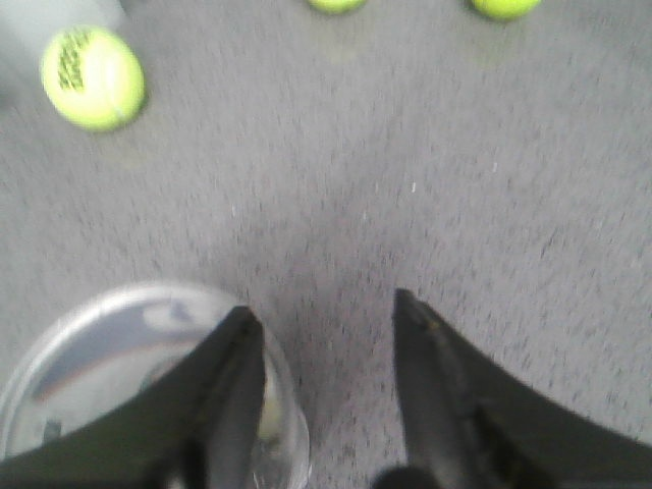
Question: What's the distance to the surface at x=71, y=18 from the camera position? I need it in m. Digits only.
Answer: 0.397

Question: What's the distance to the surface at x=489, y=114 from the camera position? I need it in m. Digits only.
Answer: 0.391

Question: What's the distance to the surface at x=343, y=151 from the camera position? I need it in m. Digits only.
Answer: 0.386

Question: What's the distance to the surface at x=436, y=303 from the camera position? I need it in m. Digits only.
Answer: 0.337

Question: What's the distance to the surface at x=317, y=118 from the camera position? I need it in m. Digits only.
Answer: 0.398

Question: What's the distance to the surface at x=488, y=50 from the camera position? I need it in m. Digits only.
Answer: 0.414

